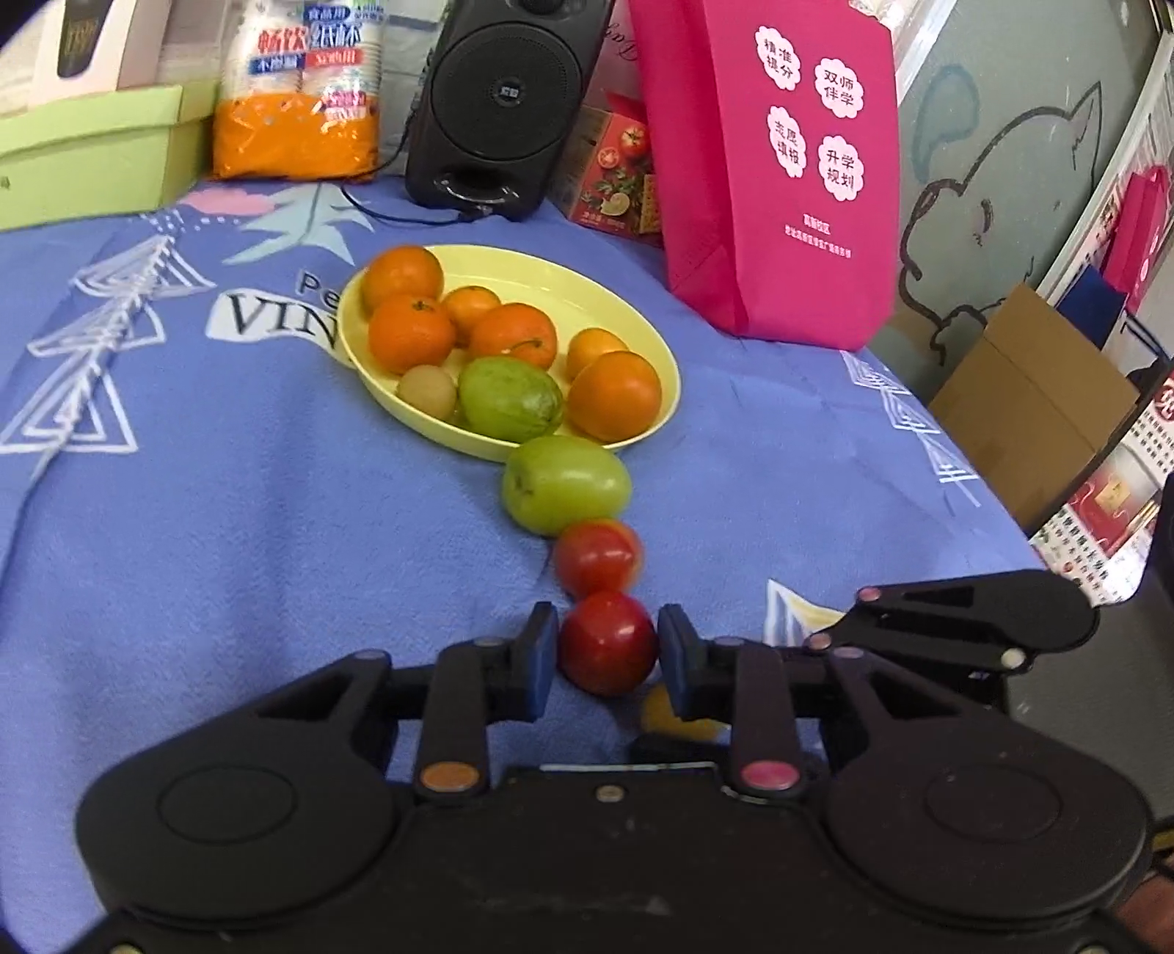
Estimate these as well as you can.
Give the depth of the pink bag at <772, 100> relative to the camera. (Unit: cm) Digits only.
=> 38.0
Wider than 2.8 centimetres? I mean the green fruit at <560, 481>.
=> yep
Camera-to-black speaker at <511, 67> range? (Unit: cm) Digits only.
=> 31.7
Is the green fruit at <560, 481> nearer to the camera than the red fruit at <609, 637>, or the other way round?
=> red fruit
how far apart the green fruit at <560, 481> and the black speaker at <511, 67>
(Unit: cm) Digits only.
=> 34.2
